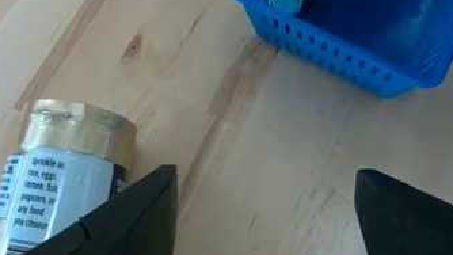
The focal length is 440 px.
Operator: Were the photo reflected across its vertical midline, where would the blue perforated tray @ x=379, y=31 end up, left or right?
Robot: Left
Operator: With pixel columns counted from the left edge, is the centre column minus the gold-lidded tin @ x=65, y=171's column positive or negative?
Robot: Positive
